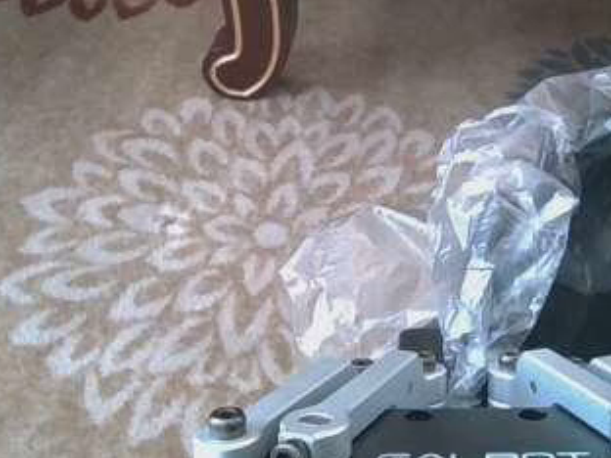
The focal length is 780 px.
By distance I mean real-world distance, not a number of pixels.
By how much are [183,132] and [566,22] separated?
509mm

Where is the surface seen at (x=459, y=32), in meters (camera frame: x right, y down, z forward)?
(0.191, -0.245, 0.929)

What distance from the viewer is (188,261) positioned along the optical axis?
0.710 meters

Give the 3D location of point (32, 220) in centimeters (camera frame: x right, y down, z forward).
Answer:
(-24.2, -1.0, 73.6)

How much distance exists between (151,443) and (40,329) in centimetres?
13.9

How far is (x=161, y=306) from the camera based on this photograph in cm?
68.0

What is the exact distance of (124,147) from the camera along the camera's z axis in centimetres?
79.9

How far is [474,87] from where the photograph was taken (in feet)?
2.833

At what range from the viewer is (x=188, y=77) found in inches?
34.32

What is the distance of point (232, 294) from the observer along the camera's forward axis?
0.688 meters

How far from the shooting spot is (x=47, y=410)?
61.7 cm

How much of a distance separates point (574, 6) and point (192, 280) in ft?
2.070

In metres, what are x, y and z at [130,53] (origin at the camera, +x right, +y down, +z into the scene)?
(-0.196, -0.201, 0.899)

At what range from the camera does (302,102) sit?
0.845 meters

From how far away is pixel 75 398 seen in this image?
0.624 metres
